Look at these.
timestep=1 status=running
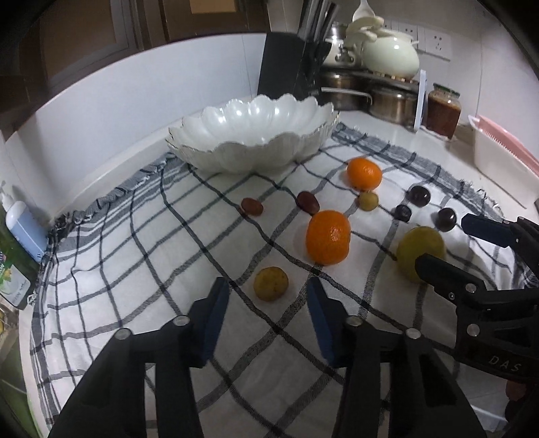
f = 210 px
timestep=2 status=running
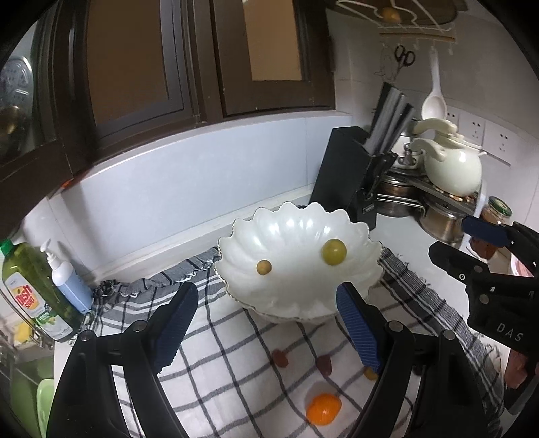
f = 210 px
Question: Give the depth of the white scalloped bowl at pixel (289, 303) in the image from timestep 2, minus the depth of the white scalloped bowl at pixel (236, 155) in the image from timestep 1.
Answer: 94 mm

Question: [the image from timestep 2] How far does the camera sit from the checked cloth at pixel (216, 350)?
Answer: ~259 mm

